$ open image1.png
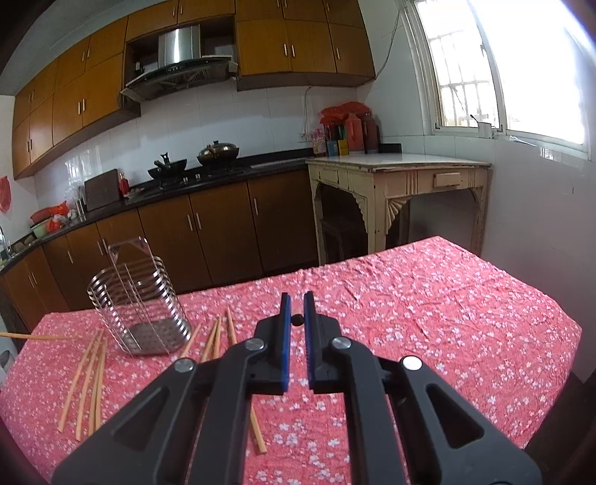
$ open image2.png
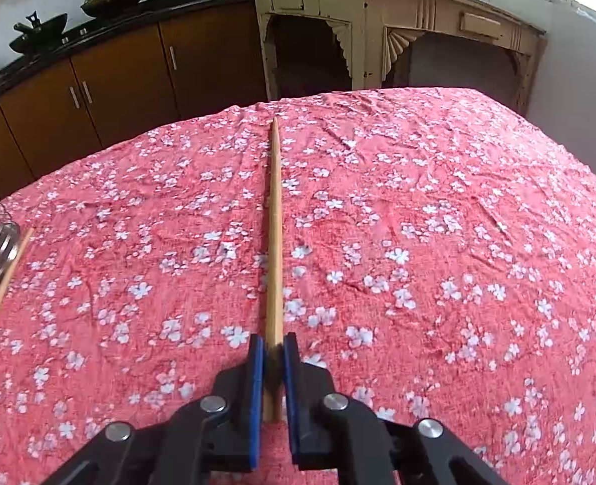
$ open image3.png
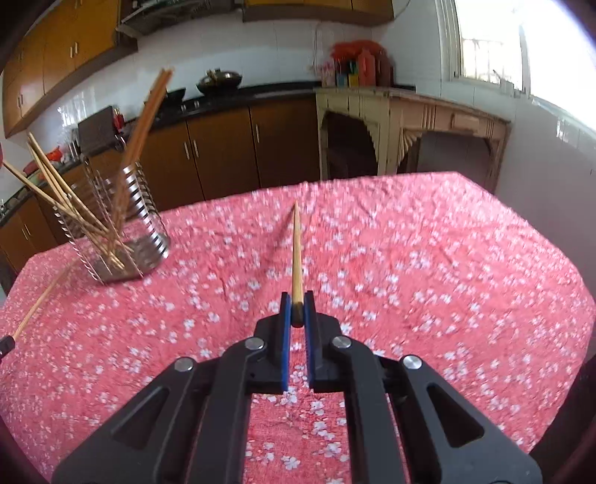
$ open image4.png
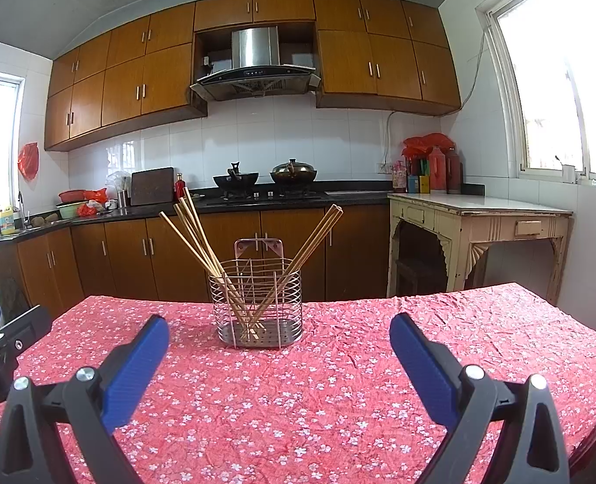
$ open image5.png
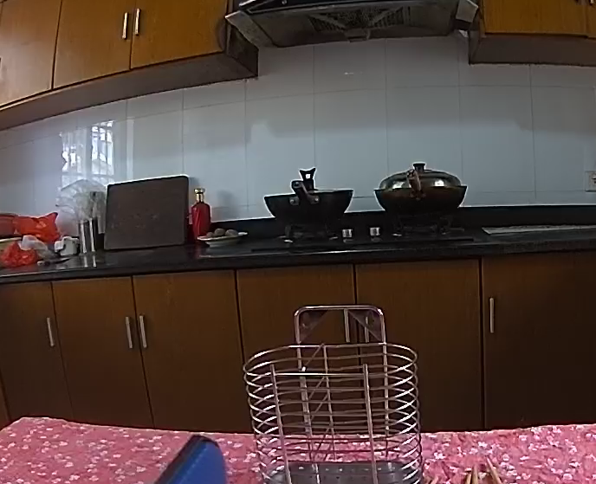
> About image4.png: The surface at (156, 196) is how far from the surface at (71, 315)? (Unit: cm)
171.1 cm
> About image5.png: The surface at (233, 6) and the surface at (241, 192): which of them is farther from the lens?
the surface at (241, 192)
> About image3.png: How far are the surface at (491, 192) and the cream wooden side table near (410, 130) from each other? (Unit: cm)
70.3 cm
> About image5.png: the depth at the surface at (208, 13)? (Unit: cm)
183.9 cm
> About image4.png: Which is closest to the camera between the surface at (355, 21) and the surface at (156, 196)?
the surface at (355, 21)
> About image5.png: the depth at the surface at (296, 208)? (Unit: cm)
177.4 cm
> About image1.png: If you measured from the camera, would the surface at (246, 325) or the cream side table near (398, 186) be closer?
the surface at (246, 325)
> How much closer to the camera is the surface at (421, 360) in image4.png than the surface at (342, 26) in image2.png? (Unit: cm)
47.3 cm
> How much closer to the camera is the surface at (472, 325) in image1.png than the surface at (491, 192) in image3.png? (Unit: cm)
59.5 cm
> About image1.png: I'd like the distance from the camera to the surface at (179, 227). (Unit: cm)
131.5 cm
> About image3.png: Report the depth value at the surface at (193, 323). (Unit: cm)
19.0 cm
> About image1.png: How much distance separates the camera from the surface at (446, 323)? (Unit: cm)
28.1 cm
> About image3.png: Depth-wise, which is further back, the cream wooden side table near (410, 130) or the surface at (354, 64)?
the surface at (354, 64)
